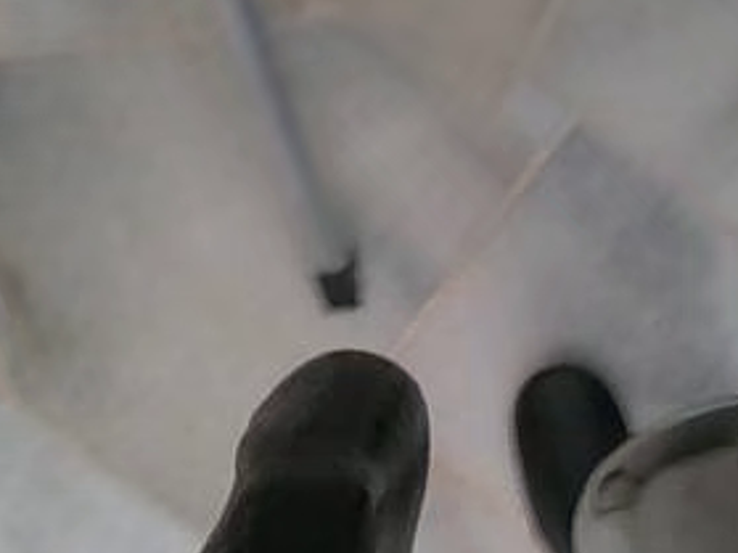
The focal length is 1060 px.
[request] Depth of point 638,316 from the viewer? Report lengths in metres.
[reply] 0.595
[request] Tell me how far into the scene point 509,212 sits, measured from the camera. Report lengths in metres.
[reply] 0.609
[request] Can you tell how far point 406,329 is from the camera? Report lengths in metres.
[reply] 0.616
[request] What's the distance from my viewpoint to point 506,334? Report lengths in metres.
[reply] 0.607
